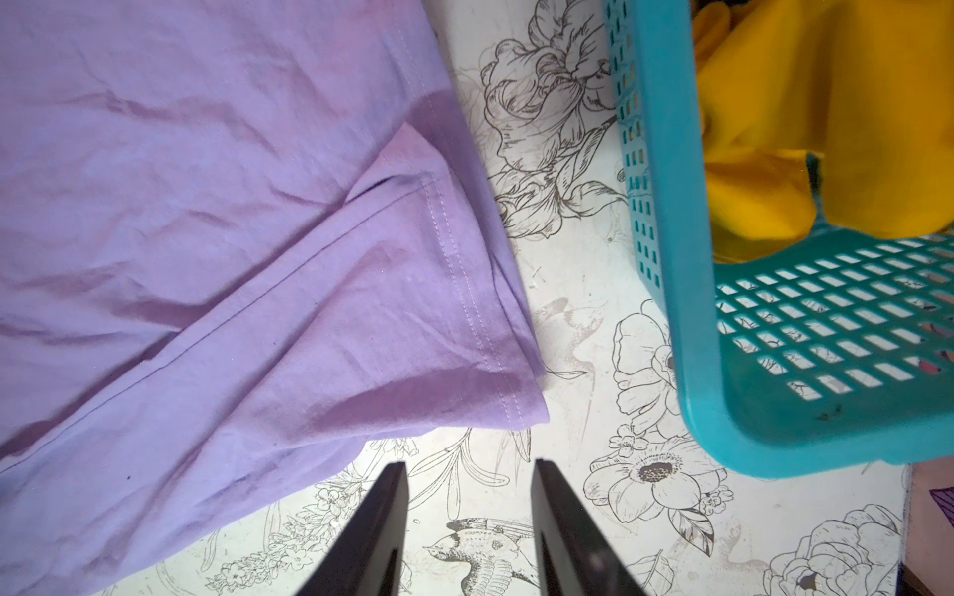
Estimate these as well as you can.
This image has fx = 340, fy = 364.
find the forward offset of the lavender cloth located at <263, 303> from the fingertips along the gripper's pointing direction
11.6 centimetres
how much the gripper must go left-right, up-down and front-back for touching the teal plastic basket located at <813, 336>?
14.7 centimetres right, 0.8 centimetres up and 6.0 centimetres forward
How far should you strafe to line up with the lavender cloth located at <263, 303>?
12.7 centimetres left
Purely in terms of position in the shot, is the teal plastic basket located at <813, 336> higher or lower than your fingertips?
higher
